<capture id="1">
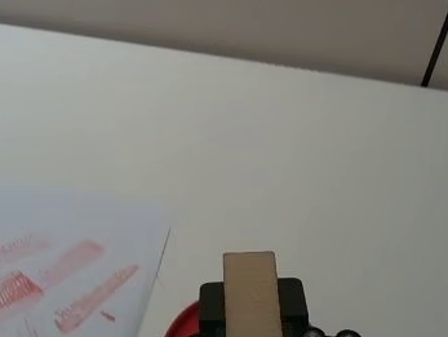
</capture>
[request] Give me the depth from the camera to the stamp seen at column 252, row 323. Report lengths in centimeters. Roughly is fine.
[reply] 15 centimetres
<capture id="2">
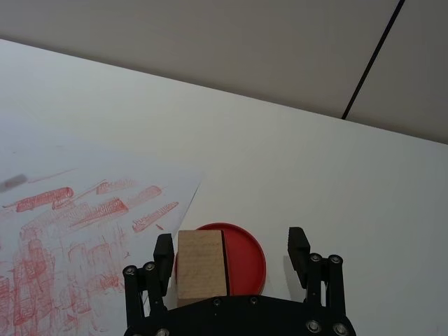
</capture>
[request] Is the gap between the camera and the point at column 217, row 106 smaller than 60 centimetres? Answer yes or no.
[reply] yes
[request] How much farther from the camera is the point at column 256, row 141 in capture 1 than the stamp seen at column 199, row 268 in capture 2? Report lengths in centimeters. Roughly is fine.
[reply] 12 centimetres
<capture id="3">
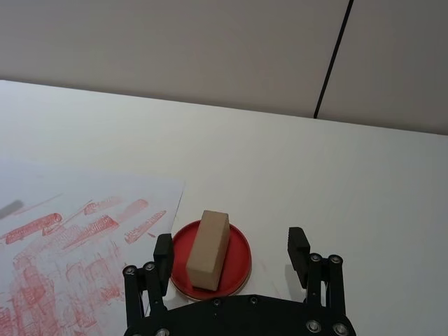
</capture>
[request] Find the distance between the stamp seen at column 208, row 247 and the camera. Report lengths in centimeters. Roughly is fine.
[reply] 19 centimetres
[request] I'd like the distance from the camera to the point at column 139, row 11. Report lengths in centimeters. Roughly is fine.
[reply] 30 centimetres
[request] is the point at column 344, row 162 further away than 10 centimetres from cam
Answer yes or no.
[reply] yes
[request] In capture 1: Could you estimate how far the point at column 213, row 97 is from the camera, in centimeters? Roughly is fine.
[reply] 32 centimetres
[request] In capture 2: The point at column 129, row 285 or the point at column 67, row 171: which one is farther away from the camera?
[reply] the point at column 67, row 171
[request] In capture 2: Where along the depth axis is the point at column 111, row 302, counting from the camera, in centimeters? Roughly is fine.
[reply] 18 centimetres
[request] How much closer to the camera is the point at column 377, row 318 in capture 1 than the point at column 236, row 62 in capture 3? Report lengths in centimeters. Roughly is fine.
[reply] 10 centimetres
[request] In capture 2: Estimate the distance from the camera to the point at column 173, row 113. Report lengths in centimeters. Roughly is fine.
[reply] 32 centimetres
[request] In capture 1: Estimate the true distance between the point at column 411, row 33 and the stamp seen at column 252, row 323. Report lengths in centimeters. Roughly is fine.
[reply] 23 centimetres
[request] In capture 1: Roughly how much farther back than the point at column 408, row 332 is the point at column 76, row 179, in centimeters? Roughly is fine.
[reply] 5 centimetres
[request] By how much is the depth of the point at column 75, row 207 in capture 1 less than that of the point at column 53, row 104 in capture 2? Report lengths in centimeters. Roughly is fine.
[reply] 5 centimetres
